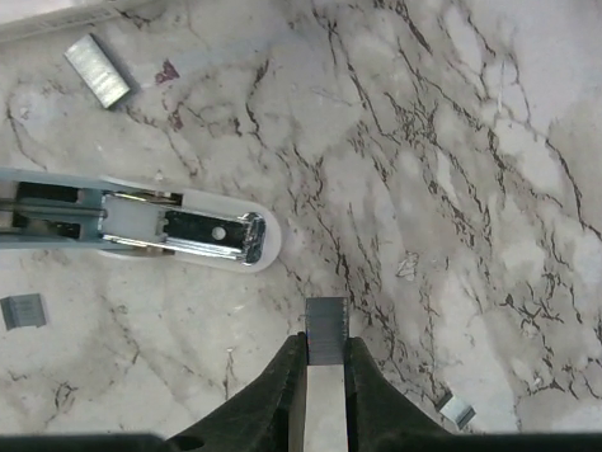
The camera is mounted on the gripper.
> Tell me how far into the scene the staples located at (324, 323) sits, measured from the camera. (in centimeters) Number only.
14.4
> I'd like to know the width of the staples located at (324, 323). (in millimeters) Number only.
12
